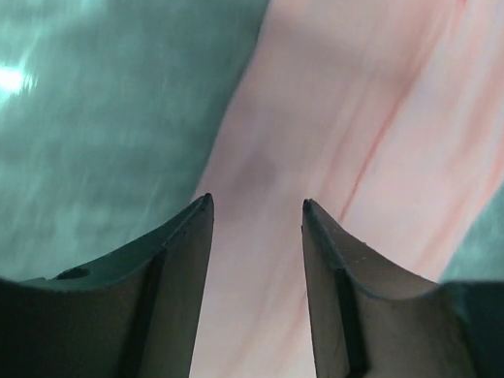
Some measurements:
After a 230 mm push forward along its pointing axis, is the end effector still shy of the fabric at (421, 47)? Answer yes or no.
No
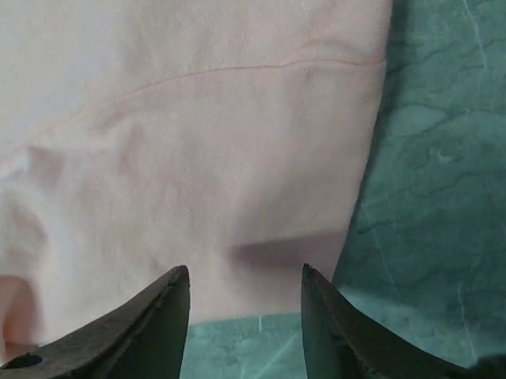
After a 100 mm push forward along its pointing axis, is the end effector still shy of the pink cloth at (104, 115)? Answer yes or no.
No
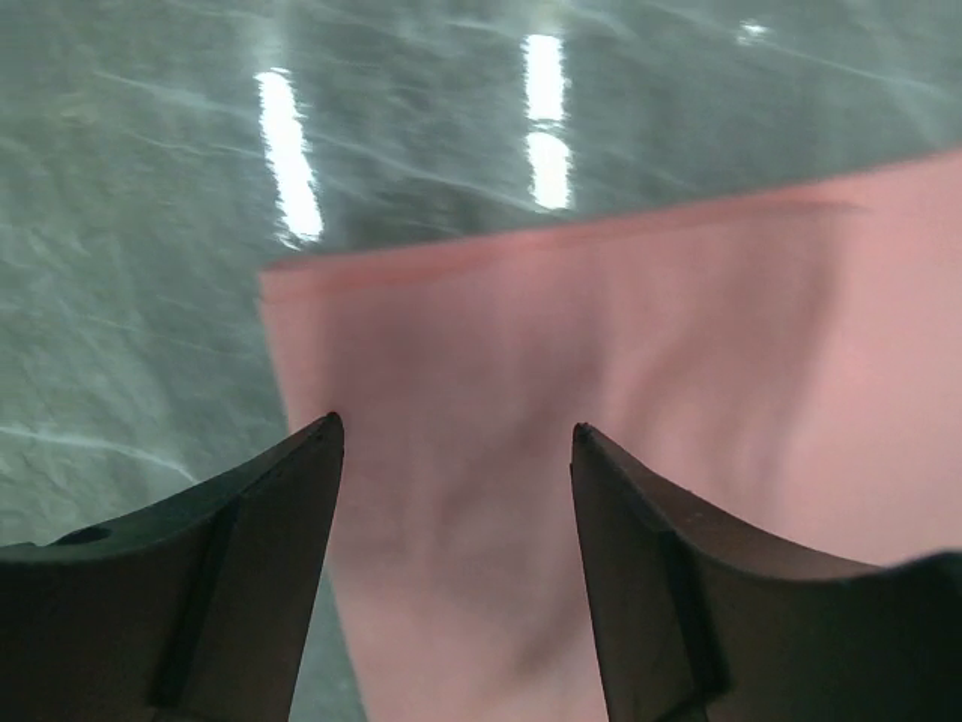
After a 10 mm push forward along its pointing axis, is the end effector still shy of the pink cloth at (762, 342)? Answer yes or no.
Yes
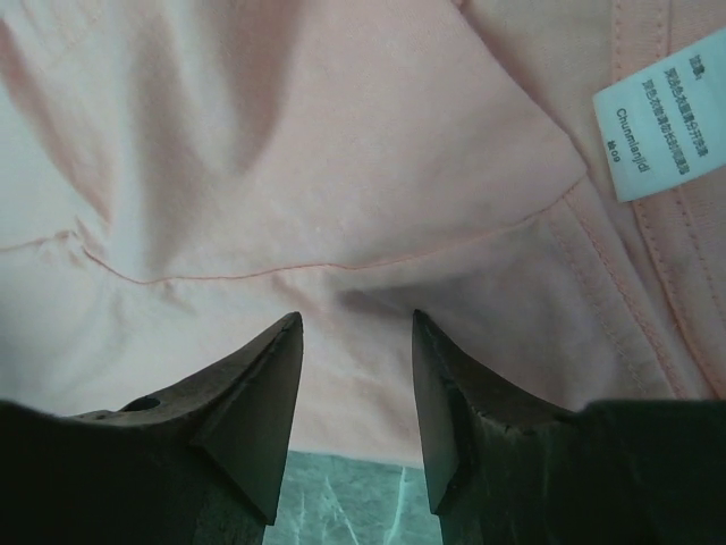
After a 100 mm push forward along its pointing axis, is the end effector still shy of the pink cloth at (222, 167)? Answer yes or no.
No
